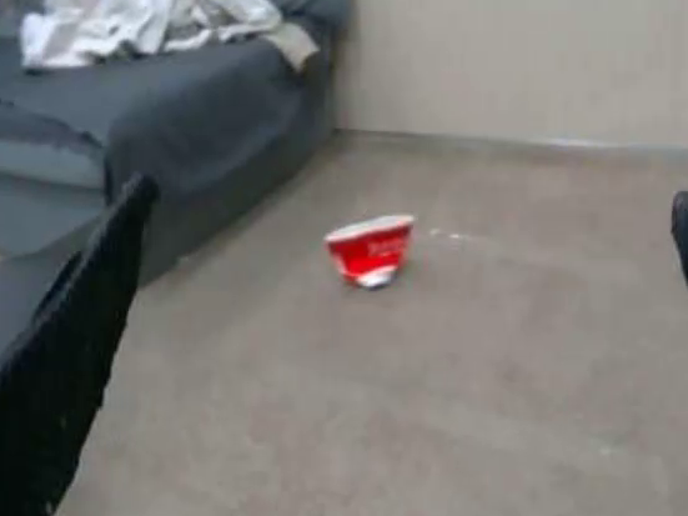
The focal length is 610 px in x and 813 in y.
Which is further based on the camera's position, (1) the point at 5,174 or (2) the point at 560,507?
(1) the point at 5,174

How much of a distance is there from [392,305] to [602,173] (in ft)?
1.880

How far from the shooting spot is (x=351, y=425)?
811 mm

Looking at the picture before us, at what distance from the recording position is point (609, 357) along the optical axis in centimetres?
83.8

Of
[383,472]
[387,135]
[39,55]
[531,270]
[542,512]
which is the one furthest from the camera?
[387,135]

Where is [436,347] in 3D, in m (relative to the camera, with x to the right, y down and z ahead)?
(0.138, 0.102, 0.917)

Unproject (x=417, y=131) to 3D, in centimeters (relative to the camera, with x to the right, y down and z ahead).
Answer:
(19.6, -25.1, 161.5)

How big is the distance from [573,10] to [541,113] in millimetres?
194

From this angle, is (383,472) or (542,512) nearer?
(542,512)

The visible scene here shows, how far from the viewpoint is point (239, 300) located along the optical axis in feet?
3.636

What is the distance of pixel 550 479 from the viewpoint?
69.8 cm

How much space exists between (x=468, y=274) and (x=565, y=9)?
0.590 m

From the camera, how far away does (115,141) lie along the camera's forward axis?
41.62 inches

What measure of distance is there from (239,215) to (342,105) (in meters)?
0.475

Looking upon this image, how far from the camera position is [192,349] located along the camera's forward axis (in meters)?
1.015

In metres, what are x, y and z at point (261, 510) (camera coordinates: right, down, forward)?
(-0.096, 0.220, 0.722)

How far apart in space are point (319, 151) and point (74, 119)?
0.665 metres

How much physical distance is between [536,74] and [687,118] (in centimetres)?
33.5

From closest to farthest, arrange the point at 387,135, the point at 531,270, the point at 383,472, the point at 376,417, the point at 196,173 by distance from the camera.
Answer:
1. the point at 383,472
2. the point at 376,417
3. the point at 531,270
4. the point at 196,173
5. the point at 387,135

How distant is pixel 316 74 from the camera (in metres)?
1.528

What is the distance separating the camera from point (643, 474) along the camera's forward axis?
681mm

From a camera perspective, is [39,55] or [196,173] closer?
[196,173]

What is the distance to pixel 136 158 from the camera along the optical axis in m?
1.096
